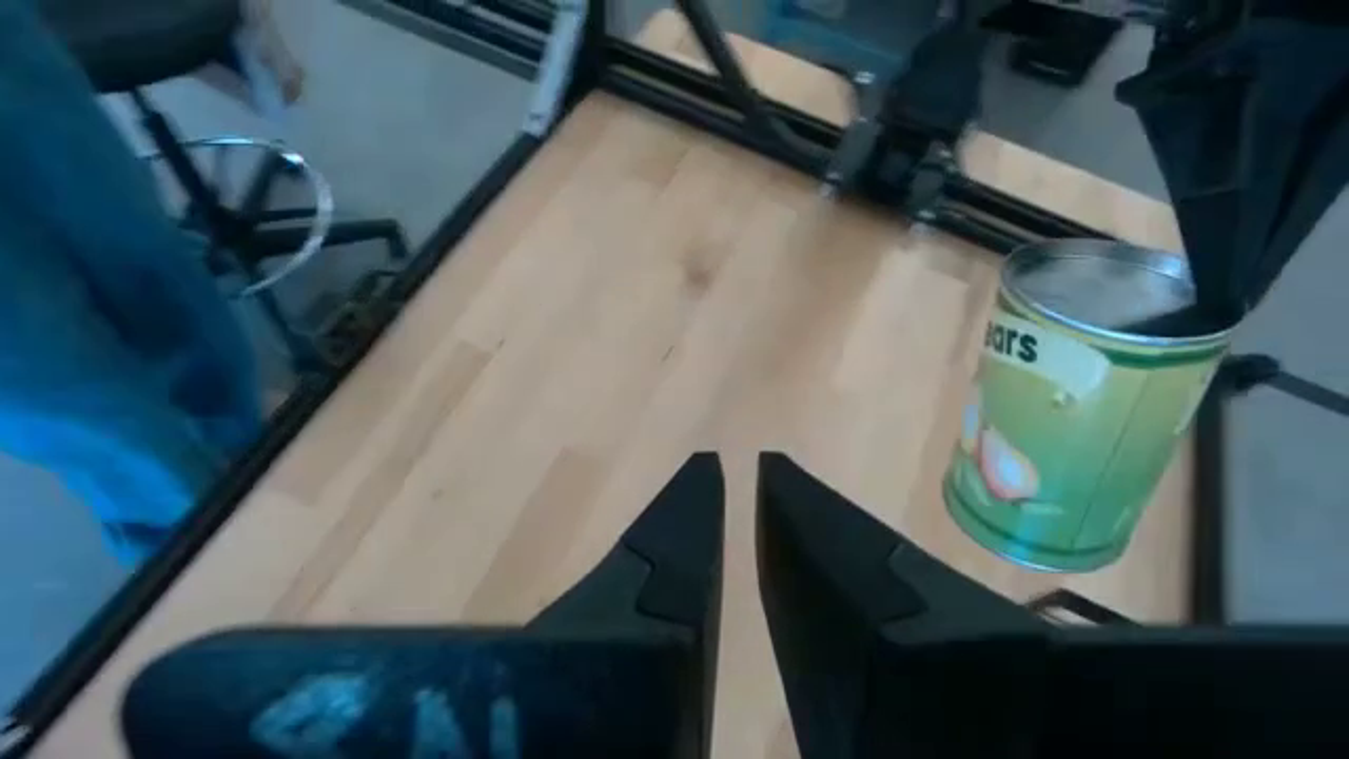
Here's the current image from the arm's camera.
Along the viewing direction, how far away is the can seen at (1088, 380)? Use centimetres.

20.4 cm.

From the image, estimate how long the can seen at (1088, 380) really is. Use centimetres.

11.7 cm.

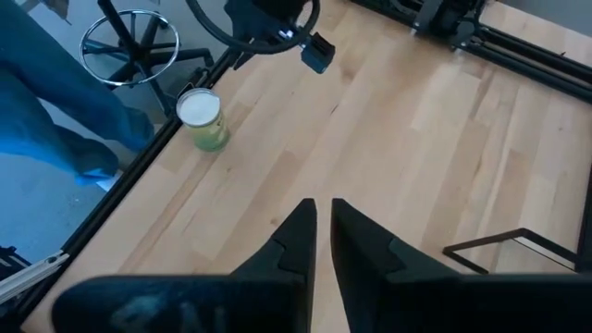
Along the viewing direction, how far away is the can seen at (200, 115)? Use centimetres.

46.4 cm.

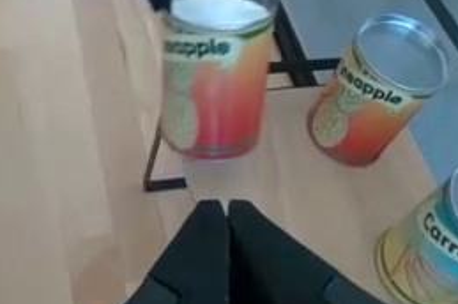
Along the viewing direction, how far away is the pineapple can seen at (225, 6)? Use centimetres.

33.3 cm.

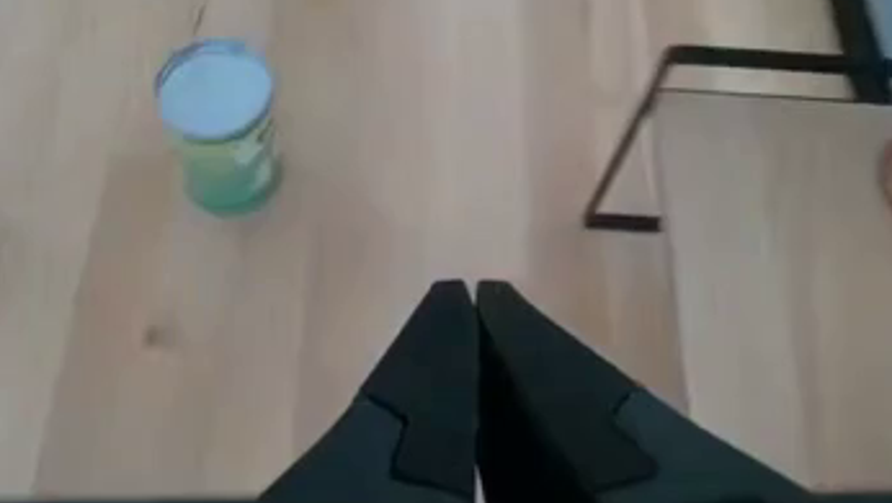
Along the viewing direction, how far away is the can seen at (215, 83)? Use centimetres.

48.2 cm.

